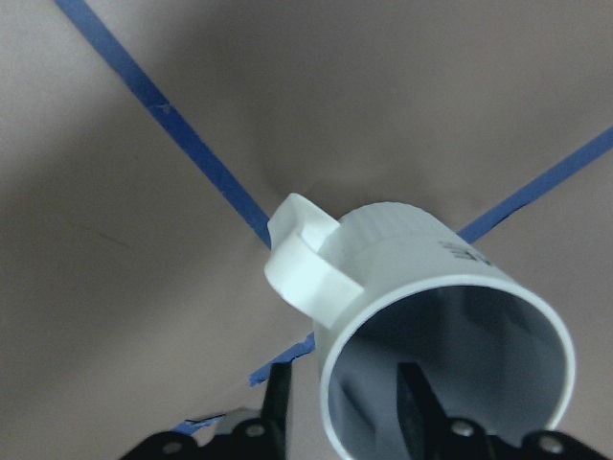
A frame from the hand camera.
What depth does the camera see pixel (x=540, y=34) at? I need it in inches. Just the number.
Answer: 7.9
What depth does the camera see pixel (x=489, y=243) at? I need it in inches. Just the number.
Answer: 9.2
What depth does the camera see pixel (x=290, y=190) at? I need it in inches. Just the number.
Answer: 8.5
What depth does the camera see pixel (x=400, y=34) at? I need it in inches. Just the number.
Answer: 7.7
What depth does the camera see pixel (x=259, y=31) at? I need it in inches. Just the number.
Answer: 7.6
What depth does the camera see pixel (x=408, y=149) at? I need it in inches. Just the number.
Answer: 8.4
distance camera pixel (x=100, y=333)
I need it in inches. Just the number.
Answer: 9.2
